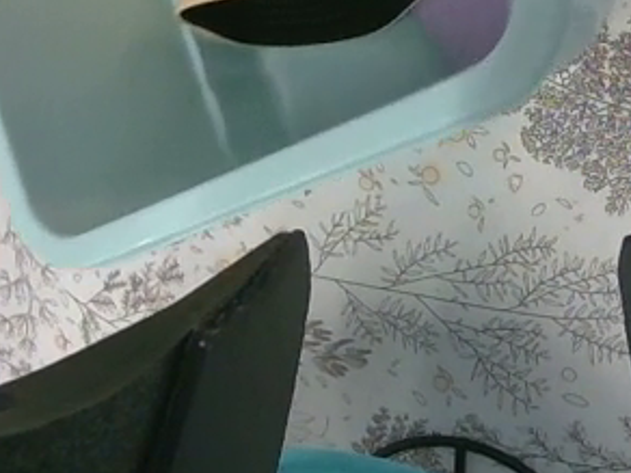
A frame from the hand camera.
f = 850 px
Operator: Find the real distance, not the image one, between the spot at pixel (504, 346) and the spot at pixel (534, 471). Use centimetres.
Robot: 5.7 centimetres
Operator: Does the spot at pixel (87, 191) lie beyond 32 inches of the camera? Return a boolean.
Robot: false
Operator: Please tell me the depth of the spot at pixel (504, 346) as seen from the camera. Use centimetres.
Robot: 38.0 centimetres
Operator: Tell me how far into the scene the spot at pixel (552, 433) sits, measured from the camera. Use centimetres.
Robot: 37.3 centimetres
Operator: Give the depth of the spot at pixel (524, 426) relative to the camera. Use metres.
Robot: 0.380 metres
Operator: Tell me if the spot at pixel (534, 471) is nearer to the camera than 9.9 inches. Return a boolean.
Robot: false
